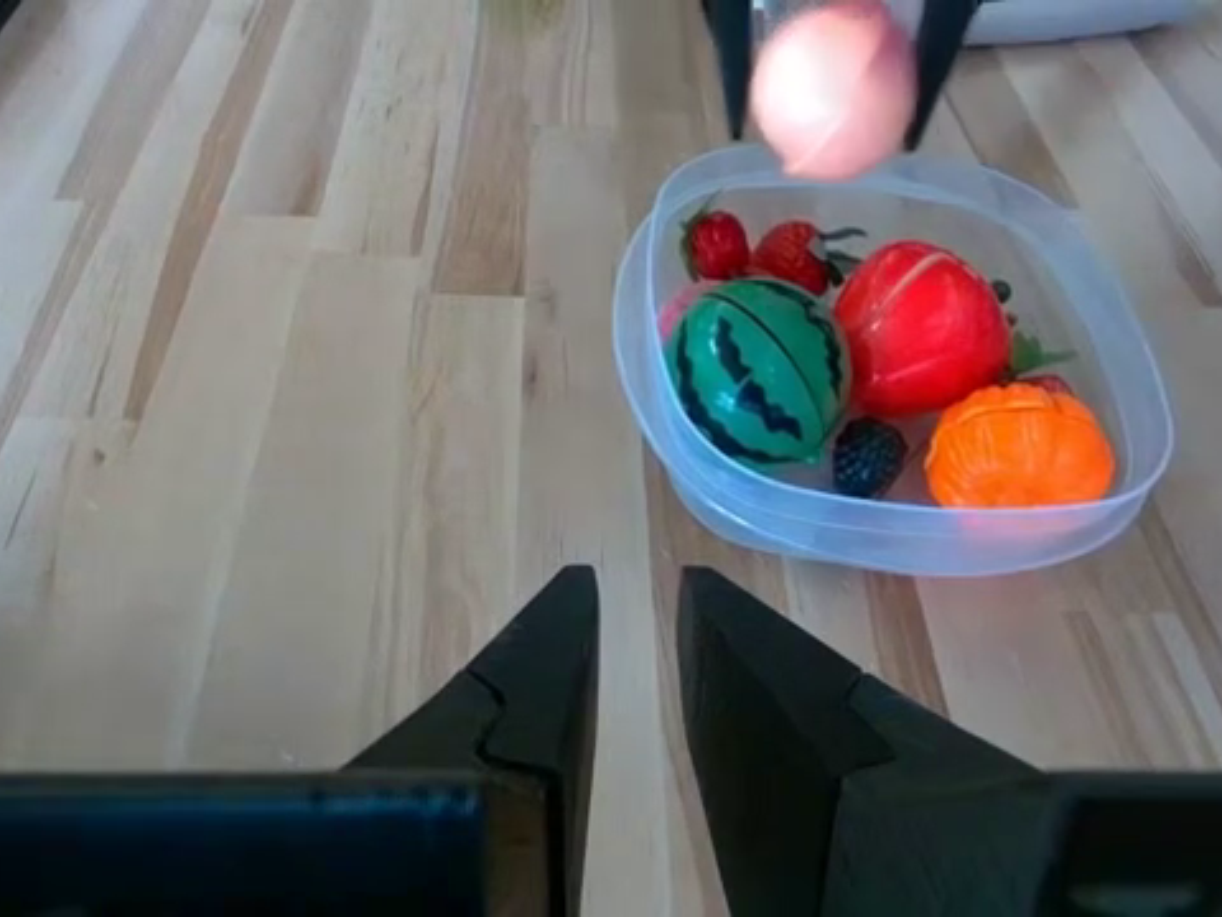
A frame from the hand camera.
- Report the vector from the camera to the dark berry as three numbers in cm, with axes x forward, y right, z up.
= (26.4, 9.3, 0.3)
- Estimate the offset from the camera to the striped green melon in cm, expressed along x forward, y right, z up.
= (23.4, 5.2, 2.7)
- Where in 3D space is the tupperware, relative to the camera? Use the camera axes x forward, y right, z up and give the answer in cm.
= (33.9, 20.9, 5.5)
